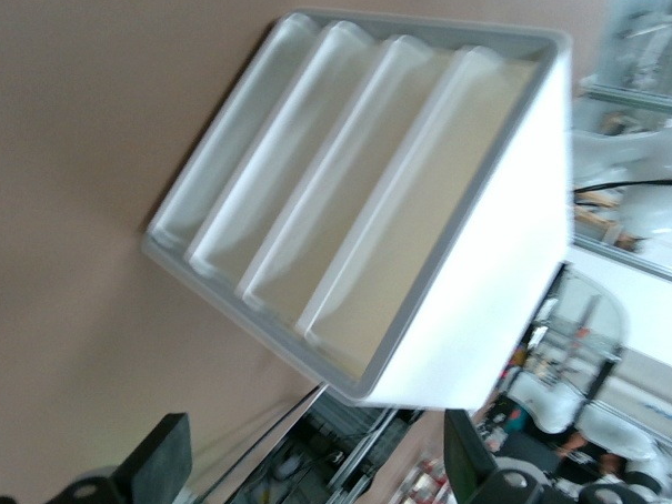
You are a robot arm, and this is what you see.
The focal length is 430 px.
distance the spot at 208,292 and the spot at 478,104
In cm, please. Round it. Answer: 26 cm
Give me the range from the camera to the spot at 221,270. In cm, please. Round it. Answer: 38 cm
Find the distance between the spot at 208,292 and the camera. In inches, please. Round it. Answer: 14 in
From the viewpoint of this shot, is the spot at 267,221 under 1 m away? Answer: yes
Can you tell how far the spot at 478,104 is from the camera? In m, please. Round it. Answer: 0.32 m
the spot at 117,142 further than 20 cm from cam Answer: yes
